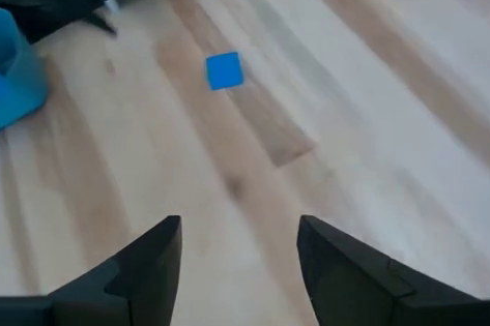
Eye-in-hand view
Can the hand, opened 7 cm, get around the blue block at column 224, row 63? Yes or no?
Yes.
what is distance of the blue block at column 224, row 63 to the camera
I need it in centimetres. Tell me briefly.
Roughly 31.2 cm from the viewpoint.
